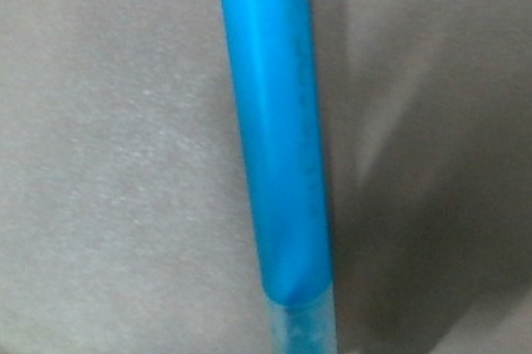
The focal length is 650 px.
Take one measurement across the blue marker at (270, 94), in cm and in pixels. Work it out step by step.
Real span: about 1.4 cm
Endpoints: (235, 99), (315, 89)
Span in pixels = sqrt((315 - 235)^2 + (99 - 89)^2) = 81 px
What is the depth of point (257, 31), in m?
0.108
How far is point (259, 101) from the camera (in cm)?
11.4
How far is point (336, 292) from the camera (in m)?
0.155
